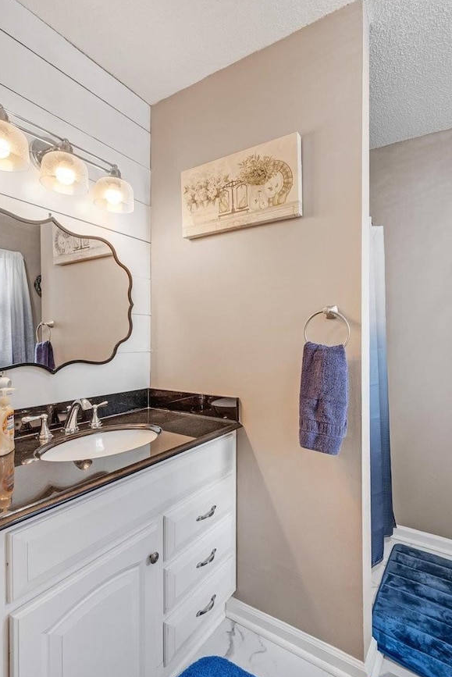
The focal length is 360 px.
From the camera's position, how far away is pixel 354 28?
132 centimetres

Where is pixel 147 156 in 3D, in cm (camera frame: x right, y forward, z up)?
(-41, 188, 95)

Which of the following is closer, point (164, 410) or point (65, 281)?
point (65, 281)

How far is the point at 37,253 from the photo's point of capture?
1393 mm

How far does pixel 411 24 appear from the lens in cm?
140

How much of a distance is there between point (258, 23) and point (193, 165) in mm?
582

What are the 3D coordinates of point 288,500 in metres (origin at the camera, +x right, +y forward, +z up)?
(0.26, 1.44, -0.67)

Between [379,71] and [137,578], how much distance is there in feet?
7.49

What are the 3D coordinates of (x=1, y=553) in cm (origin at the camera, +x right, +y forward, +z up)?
(-49, 78, -47)

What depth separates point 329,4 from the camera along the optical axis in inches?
52.5

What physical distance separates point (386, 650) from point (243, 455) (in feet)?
3.05

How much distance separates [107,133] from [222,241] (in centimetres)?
73

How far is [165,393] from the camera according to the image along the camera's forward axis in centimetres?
182

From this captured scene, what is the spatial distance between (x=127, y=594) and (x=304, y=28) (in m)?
2.11

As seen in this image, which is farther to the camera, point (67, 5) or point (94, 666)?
point (67, 5)

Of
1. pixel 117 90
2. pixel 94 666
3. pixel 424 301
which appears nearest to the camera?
pixel 94 666

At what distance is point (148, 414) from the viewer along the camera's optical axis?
1.76 meters

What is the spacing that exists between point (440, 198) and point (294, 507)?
1910 millimetres

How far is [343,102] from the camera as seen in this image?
4.38ft

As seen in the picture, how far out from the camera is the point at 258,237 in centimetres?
152

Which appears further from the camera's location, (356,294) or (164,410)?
(164,410)

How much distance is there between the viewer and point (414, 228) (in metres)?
2.15

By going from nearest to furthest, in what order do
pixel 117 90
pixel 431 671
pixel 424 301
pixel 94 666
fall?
pixel 94 666 → pixel 431 671 → pixel 117 90 → pixel 424 301
